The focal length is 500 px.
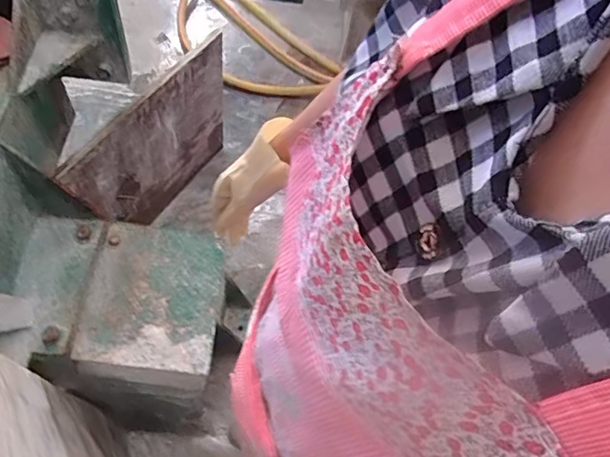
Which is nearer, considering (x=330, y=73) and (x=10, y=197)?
(x=10, y=197)

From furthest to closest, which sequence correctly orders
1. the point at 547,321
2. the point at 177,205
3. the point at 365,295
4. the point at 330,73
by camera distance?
the point at 330,73
the point at 177,205
the point at 365,295
the point at 547,321

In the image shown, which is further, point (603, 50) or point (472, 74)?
point (472, 74)

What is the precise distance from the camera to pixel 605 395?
0.464 feet

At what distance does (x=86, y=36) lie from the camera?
2.681 feet

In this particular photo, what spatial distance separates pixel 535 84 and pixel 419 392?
0.110m

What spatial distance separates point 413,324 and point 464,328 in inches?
1.07

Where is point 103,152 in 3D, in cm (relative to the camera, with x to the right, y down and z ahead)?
(-41.0, -15.2, 99.9)

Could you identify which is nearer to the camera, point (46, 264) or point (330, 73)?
point (46, 264)

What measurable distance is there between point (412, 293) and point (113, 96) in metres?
1.583

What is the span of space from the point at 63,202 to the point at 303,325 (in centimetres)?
75.3

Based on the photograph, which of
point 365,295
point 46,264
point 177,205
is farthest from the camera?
point 177,205

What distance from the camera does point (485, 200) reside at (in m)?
0.176

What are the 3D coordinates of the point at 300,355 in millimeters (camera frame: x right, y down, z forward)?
(-3, 66, 256)

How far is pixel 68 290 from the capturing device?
802 millimetres

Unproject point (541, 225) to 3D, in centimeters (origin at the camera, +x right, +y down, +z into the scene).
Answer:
(7.2, 0.0, 15.9)

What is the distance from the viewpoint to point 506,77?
0.179 m

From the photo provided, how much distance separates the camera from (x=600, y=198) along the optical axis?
15.8cm

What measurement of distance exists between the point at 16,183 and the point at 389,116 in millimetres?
742

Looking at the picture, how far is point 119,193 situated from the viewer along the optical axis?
1124 millimetres

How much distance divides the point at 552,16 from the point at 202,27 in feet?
6.003

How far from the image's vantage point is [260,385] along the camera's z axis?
40.9 centimetres

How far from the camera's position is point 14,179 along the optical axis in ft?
2.493
